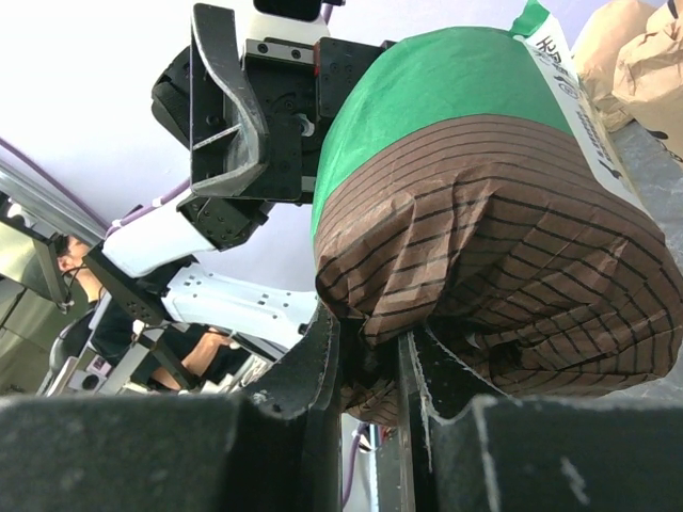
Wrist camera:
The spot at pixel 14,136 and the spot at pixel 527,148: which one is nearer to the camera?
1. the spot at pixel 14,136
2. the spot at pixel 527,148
2. the spot at pixel 527,148
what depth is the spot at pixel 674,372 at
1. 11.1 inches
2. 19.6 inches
1. 11.1 inches
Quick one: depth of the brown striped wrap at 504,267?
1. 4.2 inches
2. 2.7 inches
1. 4.2 inches
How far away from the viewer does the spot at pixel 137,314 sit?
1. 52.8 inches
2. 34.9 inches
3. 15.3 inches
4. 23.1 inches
4. 23.1 inches
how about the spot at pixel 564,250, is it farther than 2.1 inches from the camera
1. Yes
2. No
1. Yes
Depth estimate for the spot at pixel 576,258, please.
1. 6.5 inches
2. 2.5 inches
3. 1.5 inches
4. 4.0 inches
4. 4.0 inches
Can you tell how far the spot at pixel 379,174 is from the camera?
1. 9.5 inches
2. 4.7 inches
2. 4.7 inches
